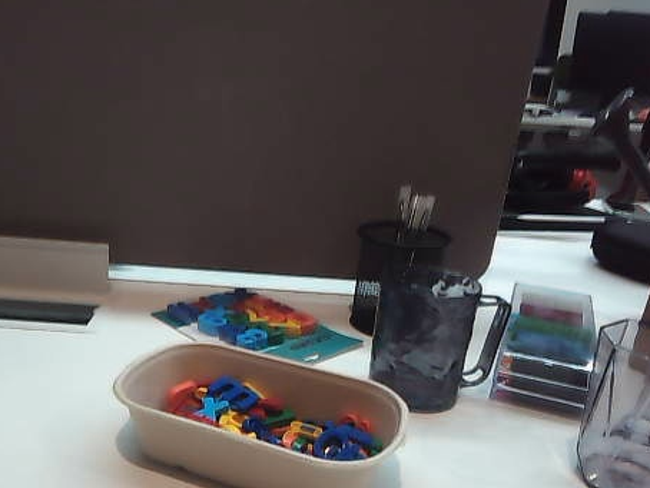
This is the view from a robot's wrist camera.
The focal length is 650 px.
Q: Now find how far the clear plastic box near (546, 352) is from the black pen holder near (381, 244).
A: 17.4 centimeters
